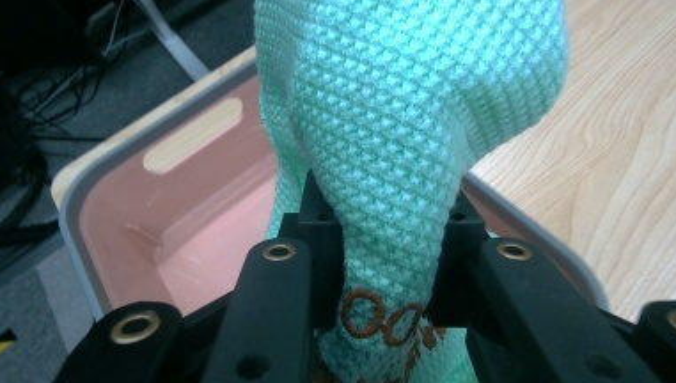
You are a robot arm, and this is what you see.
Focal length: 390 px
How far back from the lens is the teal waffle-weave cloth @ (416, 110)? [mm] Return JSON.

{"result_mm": 73}

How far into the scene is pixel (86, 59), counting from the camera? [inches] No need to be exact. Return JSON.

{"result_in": 55}

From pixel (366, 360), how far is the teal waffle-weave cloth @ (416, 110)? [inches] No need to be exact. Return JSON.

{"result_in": 2}

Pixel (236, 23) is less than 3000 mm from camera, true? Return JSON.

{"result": true}

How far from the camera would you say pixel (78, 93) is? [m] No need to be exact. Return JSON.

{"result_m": 1.45}

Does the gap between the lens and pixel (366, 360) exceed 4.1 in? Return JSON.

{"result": false}

